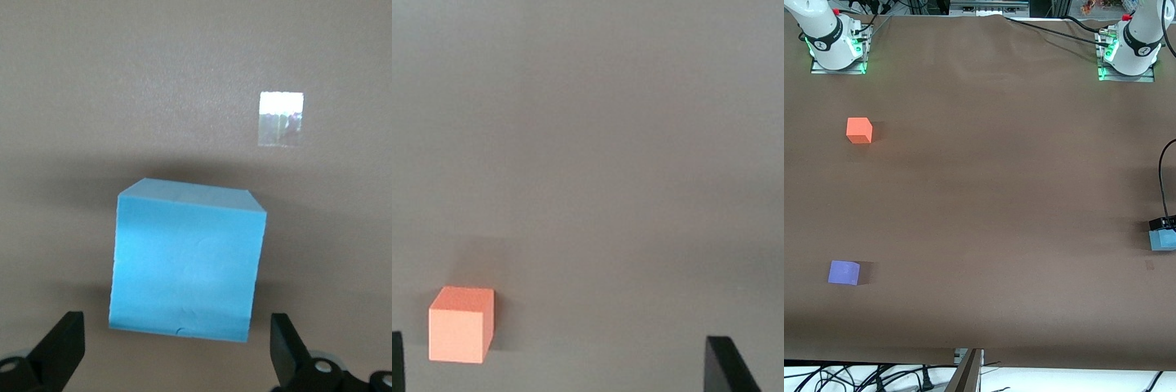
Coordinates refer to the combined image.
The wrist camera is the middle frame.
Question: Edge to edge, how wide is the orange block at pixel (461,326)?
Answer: 0.075 m

